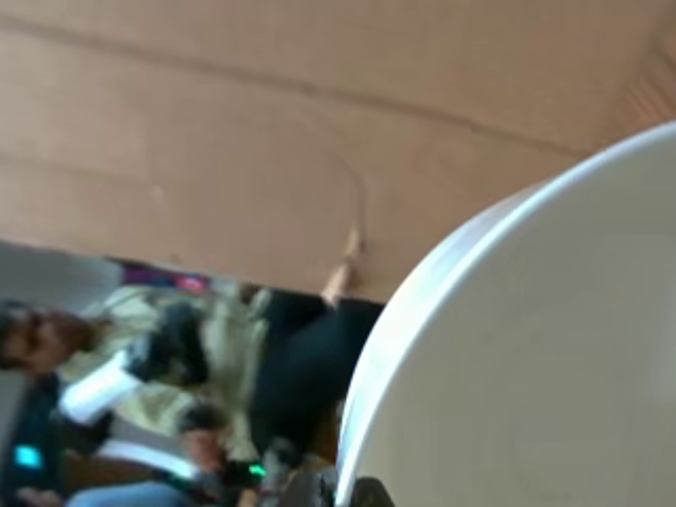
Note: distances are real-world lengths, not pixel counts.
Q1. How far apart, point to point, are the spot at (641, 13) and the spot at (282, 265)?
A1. roughly 24.7 centimeters

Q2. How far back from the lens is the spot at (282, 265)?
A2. About 44.2 centimeters.

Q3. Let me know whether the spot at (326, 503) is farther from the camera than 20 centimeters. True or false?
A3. False.

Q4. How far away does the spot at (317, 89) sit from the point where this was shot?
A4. Roughly 36.2 centimeters.

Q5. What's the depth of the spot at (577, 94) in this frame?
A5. About 36.6 centimeters.

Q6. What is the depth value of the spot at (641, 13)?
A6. Somewhere near 33.7 centimeters.

